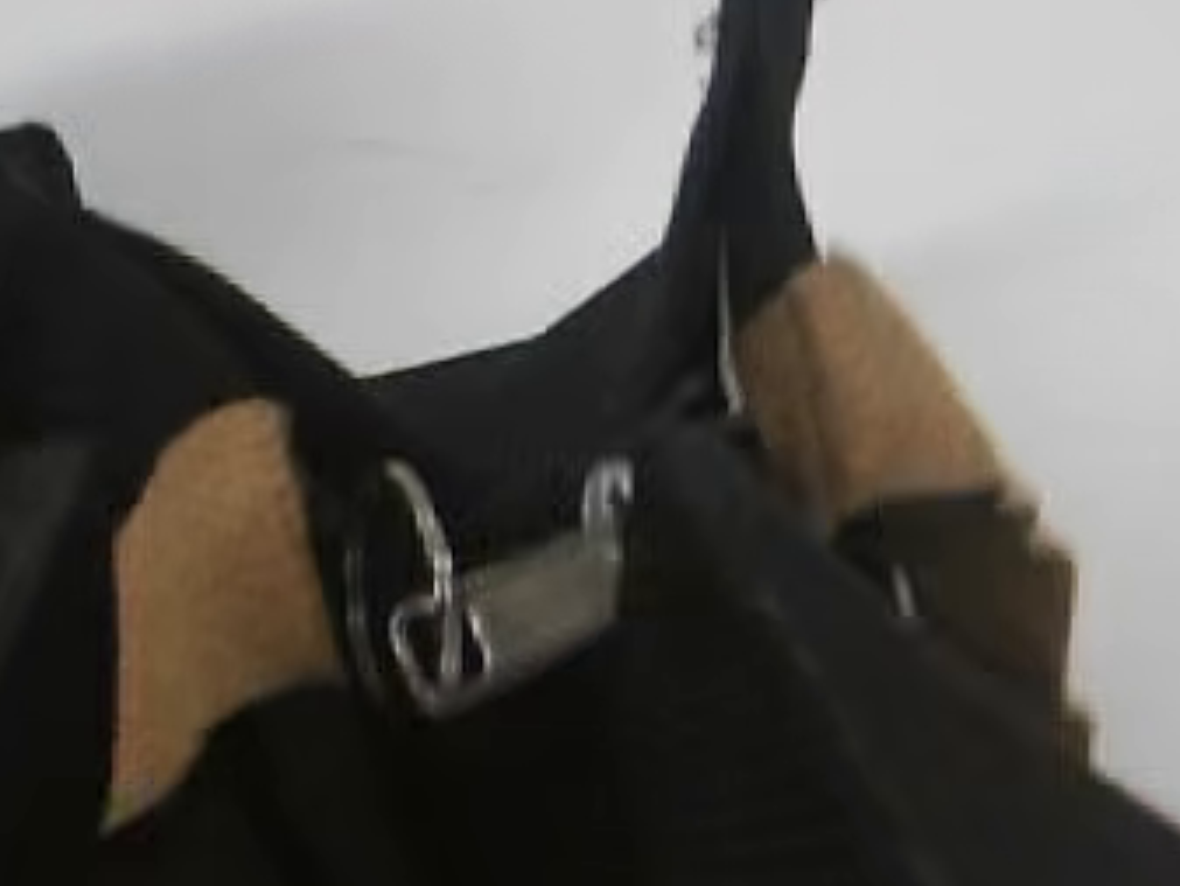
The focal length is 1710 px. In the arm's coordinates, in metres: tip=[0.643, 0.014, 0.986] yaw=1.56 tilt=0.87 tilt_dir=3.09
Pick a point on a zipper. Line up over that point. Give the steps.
Zipper: at (484, 600)
Spot straight below the gripper: (346, 657)
Gap right in the image ≈ 0.012 m
Gap up in the image ≈ 0.005 m
Image right, in the arm's axes = (cos(yaw), sin(yaw)) = (cos(1.56), sin(1.56)) = (0.011, 1.000)
Image up, in the arm's axes = (-sin(yaw), cos(yaw)) = (-1.000, 0.011)
Move = gap right × image right + gap up × image up = 0.012 × (0.011, 1.000) + 0.005 × (-1.000, 0.011) = (-0.005, 0.012) m
New position = tip + move = (0.643, 0.014) + (-0.005, 0.012) = (0.638, 0.026) m
Length of the move = √((-0.005)² + 0.012²) = 0.013 m
Already lined up (within 0.02 m)? 0.013 < 0.02, so yes
